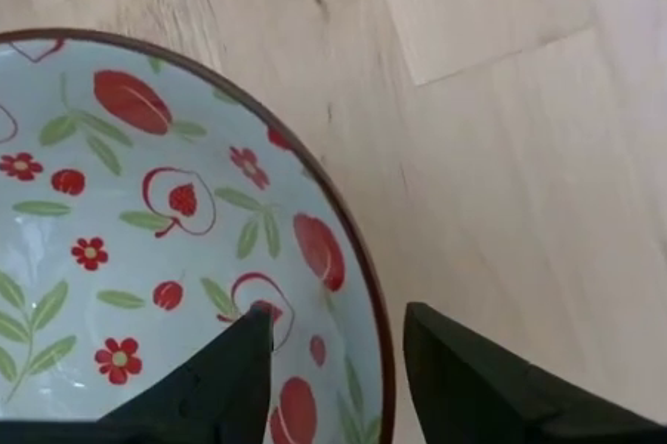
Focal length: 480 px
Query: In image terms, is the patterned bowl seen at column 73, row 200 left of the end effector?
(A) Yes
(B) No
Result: A
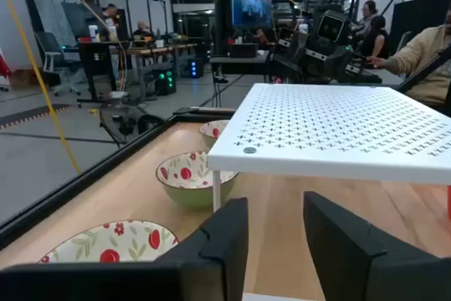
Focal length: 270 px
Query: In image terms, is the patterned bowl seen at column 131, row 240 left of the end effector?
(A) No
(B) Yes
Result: B
